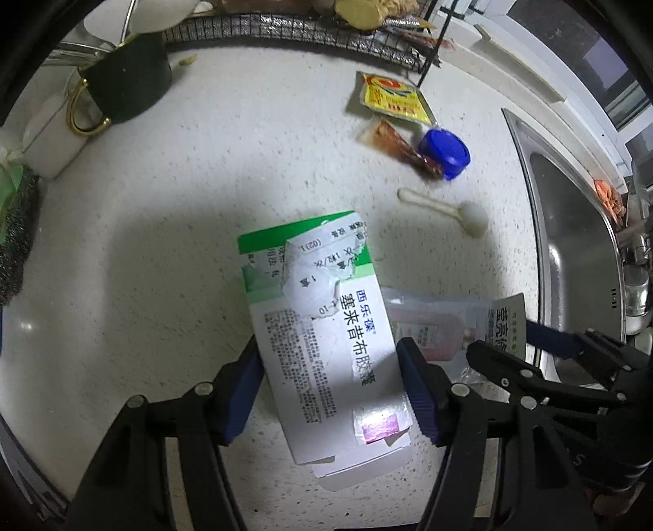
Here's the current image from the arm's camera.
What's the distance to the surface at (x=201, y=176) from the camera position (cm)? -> 14.2
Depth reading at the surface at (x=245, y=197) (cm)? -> 14.4
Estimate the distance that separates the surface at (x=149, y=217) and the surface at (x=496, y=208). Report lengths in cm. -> 27.1
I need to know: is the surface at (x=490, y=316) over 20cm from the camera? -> no
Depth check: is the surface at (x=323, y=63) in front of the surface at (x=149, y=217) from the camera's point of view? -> no
